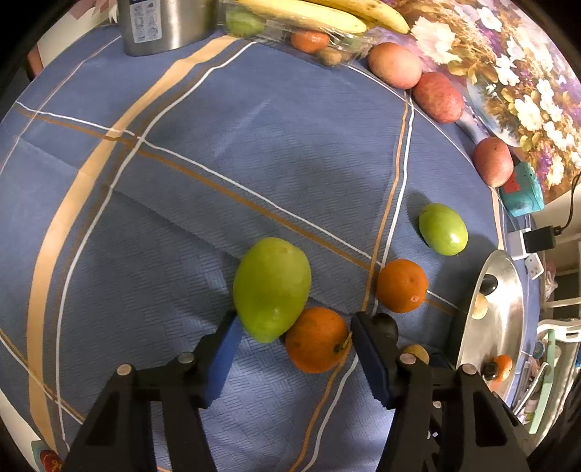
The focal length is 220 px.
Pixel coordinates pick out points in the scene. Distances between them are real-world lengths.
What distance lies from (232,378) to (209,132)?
16.1 centimetres

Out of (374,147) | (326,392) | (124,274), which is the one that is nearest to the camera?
(124,274)

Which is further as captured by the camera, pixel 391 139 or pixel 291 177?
pixel 391 139

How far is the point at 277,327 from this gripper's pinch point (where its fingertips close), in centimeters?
3.1

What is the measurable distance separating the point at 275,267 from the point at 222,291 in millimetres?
40

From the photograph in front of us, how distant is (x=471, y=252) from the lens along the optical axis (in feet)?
0.619

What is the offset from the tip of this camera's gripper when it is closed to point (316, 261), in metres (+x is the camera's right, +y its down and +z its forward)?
(0.014, -0.031, 0.007)

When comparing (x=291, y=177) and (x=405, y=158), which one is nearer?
(x=291, y=177)

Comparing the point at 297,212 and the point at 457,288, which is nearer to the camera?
the point at 297,212

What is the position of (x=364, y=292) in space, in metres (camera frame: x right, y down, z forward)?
(0.048, 0.025, 0.145)

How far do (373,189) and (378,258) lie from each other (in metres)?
0.054

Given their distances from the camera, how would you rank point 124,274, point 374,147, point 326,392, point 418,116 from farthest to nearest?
1. point 418,116
2. point 374,147
3. point 326,392
4. point 124,274

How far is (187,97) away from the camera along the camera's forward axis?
0.130 metres

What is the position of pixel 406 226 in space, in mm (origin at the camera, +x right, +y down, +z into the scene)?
(92, -23, 165)

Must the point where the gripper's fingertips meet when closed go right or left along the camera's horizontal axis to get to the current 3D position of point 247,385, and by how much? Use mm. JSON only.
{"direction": "left", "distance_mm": 27}

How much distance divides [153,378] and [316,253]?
4.42 inches

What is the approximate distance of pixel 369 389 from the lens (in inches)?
5.30

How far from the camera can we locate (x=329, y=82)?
6.79 inches

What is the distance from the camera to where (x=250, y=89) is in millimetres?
146

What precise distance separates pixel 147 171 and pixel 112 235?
47 millimetres

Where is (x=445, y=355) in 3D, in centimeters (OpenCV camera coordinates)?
(14.1, 9.4, 15.8)

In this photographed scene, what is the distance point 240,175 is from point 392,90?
0.763 feet

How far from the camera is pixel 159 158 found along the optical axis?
119 mm

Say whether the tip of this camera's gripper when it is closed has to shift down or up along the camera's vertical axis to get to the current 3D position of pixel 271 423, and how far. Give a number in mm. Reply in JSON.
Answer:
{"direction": "down", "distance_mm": 73}

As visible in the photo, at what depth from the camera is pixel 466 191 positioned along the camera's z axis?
0.677 ft

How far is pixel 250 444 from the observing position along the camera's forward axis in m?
0.105

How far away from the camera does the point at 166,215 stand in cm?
11.6
